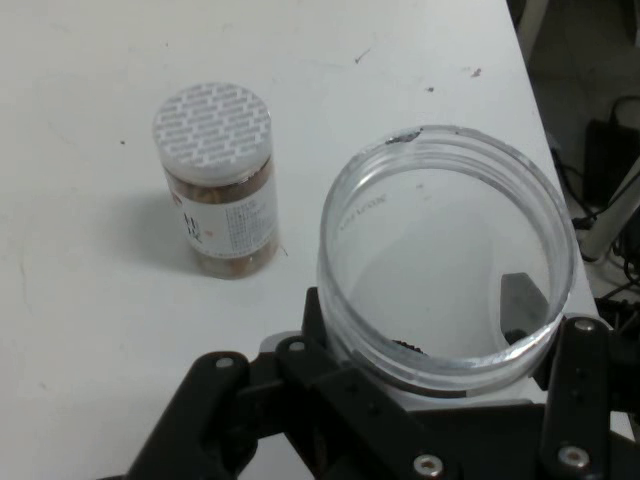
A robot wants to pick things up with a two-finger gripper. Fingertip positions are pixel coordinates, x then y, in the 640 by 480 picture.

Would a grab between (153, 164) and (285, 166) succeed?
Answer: Yes

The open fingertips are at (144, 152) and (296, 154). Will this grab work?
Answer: Yes

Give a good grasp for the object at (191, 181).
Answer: [[143, 171], [291, 148]]

